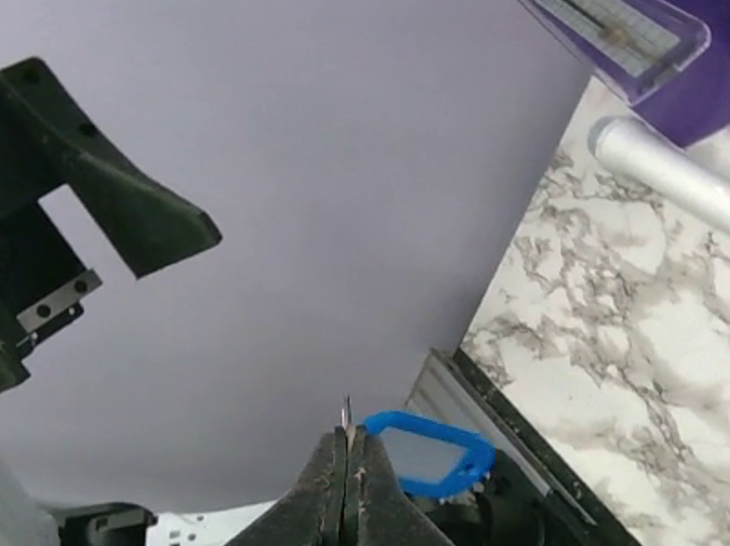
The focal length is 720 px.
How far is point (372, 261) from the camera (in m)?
0.790
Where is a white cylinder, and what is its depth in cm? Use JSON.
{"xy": [623, 142], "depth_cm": 59.0}
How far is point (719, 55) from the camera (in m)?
0.504
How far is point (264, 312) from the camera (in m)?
0.779
